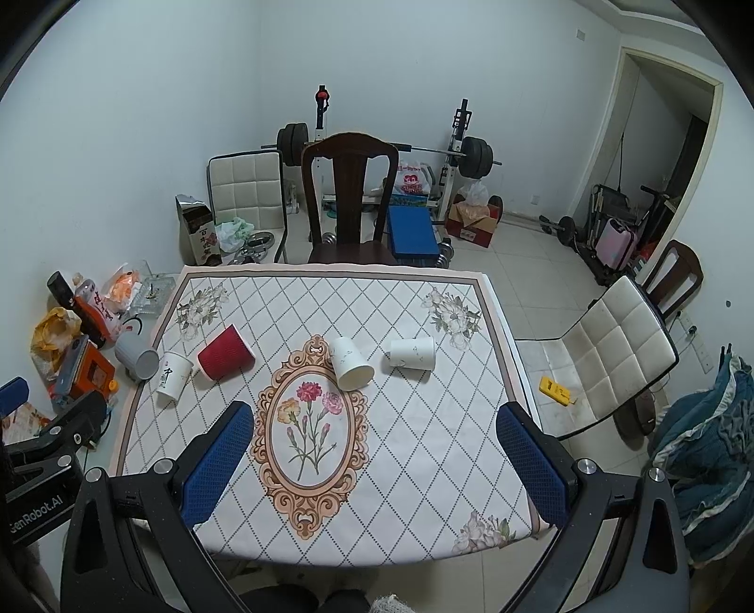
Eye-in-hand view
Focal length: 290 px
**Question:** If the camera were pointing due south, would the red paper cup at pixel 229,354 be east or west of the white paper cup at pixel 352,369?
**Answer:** east

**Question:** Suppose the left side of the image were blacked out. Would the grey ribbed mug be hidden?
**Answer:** yes

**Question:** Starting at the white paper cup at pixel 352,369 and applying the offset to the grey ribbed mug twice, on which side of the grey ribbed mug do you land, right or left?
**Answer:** left

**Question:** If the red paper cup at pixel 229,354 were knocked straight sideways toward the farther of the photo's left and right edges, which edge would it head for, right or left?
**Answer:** right

